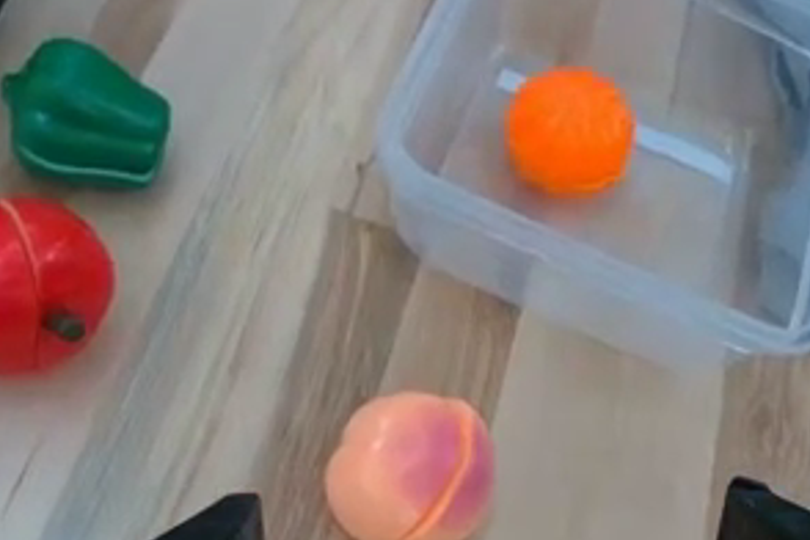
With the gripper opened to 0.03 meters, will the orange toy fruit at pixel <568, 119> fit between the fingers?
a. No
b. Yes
a.
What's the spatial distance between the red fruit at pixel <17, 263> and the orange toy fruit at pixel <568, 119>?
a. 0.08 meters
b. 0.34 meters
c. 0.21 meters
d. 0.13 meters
c.
